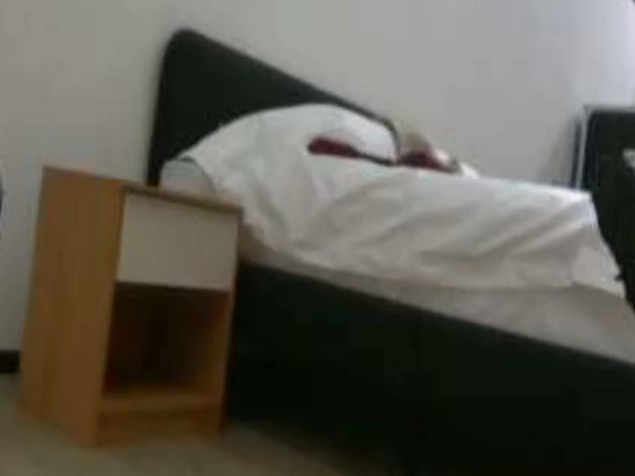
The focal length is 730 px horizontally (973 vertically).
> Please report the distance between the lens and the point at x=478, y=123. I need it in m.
roughly 3.377 metres
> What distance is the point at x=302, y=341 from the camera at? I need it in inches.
roughly 67.1 inches
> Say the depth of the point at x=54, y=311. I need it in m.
roughly 1.545 metres
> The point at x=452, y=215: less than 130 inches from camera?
yes
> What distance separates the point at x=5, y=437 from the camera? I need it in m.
roughly 1.382 metres
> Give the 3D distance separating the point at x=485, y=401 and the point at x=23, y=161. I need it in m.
roughly 1.170 metres
